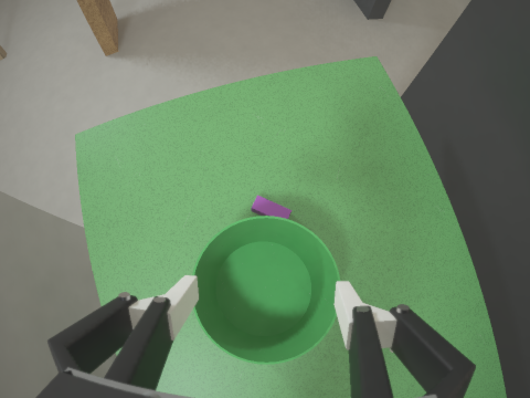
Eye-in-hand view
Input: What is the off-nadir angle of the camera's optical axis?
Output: 16 deg
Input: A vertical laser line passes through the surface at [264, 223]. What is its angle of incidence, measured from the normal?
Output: 82 deg
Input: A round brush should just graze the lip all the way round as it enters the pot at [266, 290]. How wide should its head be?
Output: 156 millimetres
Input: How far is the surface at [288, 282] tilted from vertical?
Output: 90 deg
